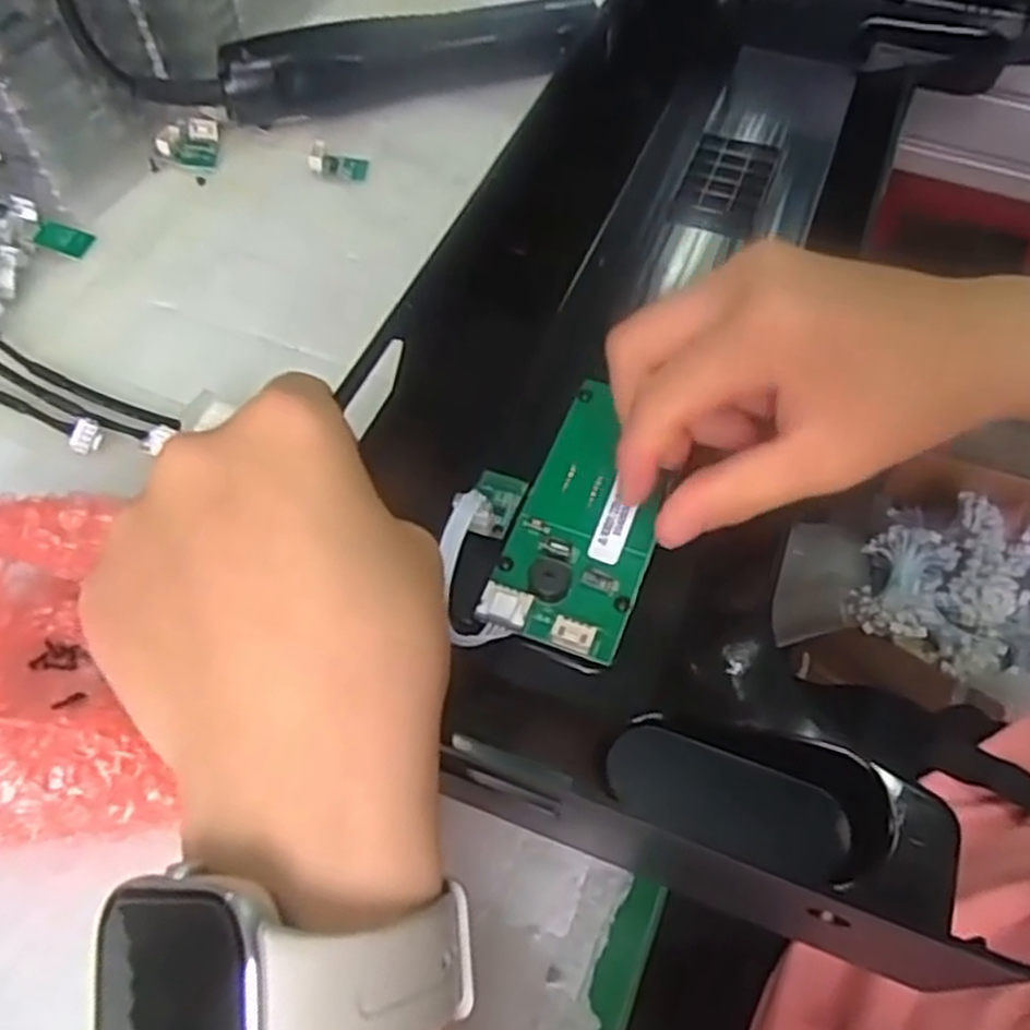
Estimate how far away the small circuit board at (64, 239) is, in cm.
39.1
